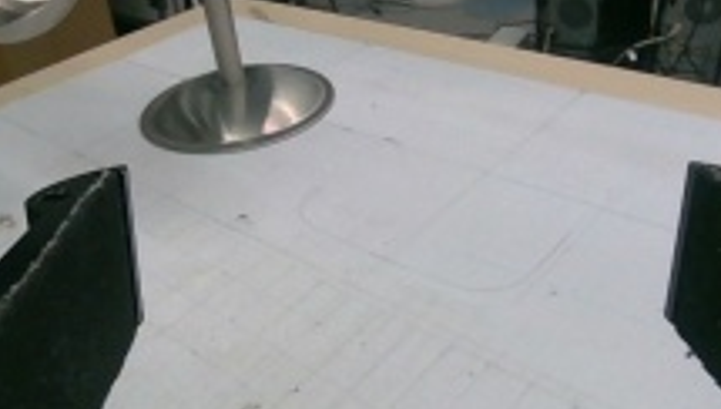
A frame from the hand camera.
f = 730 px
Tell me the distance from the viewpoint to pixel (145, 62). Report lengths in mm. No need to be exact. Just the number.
657
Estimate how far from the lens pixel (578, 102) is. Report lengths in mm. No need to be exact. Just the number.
511
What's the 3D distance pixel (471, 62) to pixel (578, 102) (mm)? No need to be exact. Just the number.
119
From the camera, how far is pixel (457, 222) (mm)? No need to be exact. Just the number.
405
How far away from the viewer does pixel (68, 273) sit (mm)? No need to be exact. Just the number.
82
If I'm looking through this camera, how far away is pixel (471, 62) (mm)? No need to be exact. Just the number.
602
